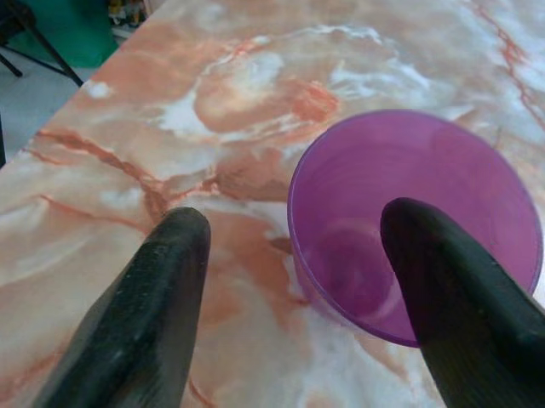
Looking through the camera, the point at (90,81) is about 25.3cm away.
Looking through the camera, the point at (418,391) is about 15.5cm away.
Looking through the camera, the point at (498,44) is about 30.8cm away.
